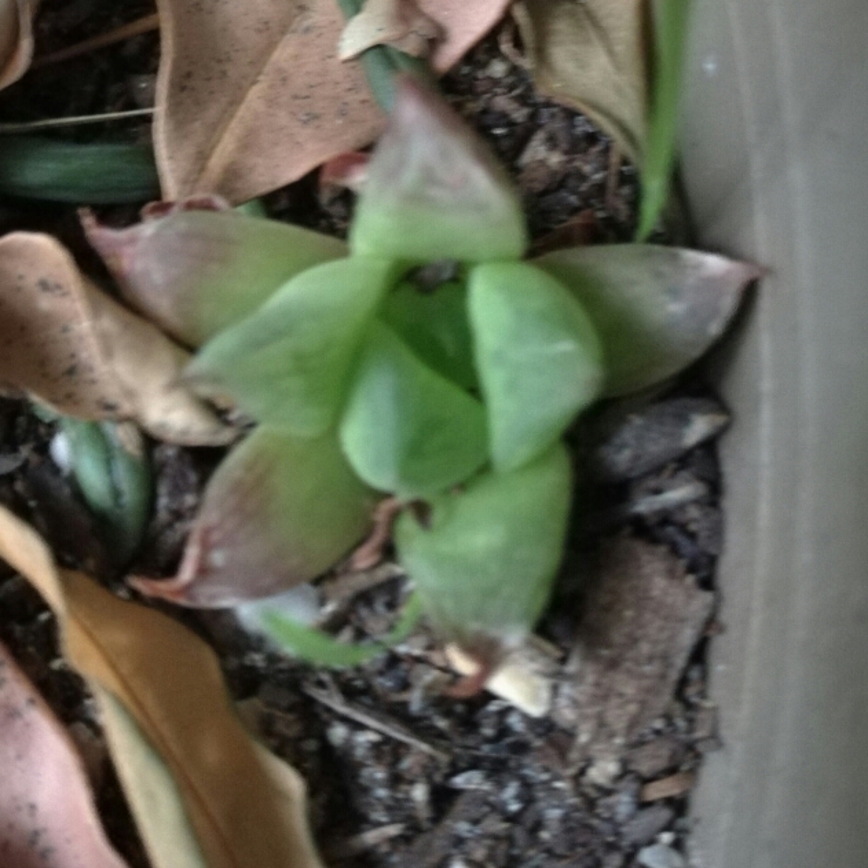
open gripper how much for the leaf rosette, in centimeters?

Looks like 5.0 centimetres.

